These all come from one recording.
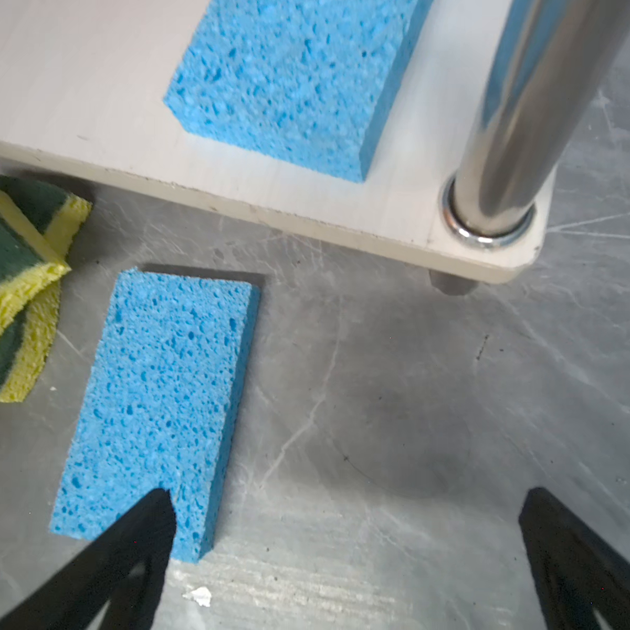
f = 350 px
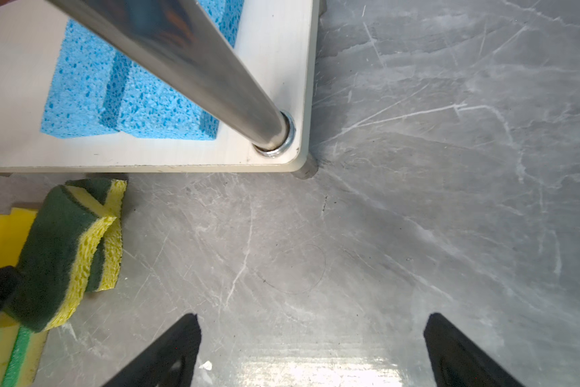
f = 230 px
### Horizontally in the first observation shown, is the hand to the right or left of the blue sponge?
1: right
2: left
1

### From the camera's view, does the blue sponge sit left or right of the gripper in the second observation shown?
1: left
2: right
1

